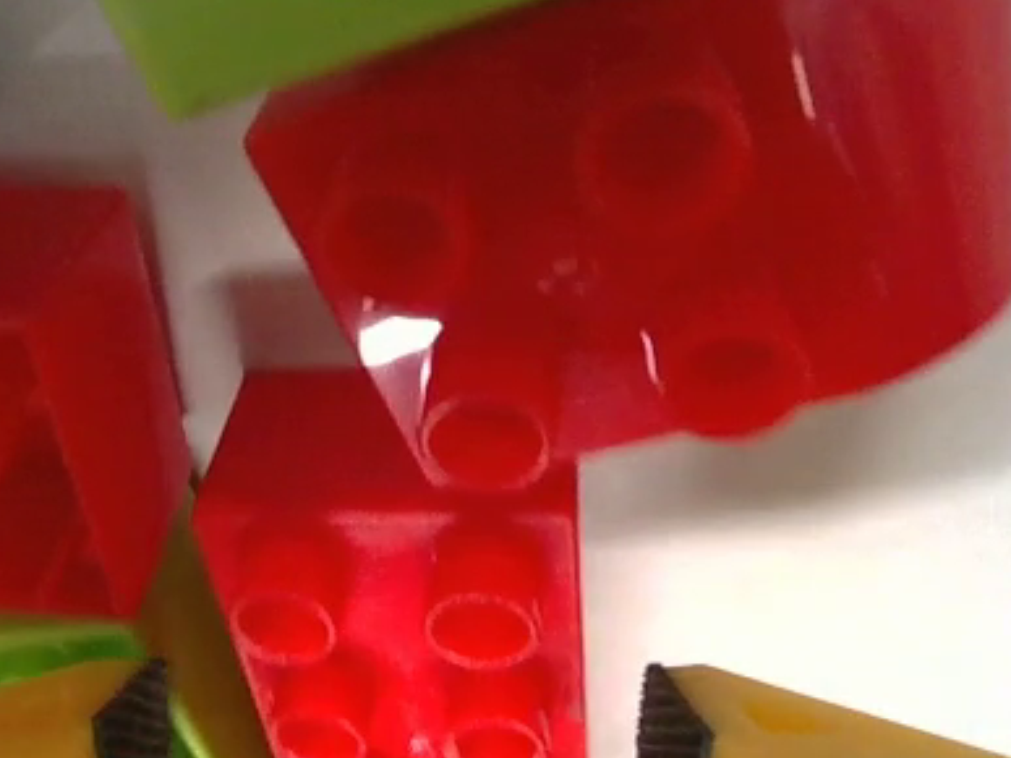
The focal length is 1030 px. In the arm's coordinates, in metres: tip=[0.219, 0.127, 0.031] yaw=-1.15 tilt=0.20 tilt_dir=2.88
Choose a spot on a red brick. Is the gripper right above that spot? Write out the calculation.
Red brick: pixel (398, 631)
Going straight down, the gripper lands at: (407, 707)
Error right in the picture ≈ -0.001 m
Error up in the picture ≈ 0.009 m
Picture right, in the arm's axes = (cos(yaw), sin(yaw)) = (cos(-1.15), sin(-1.15)) = (0.408, -0.913)
Picture up, in the arm's axes = (-sin(yaw), cos(yaw)) = (0.913, 0.408)
Move = error right · picture right + error up · picture up = -0.001 · (0.408, -0.913) + 0.009 · (0.913, 0.408) = (0.008, 0.005) m
New position = tip + move = (0.219, 0.127) + (0.008, 0.005) = (0.227, 0.132) m
Distance to move = √(0.008² + 0.005²) = 0.009 m
Lined up (within 0.02 m)? 0.009 < 0.02, so yes
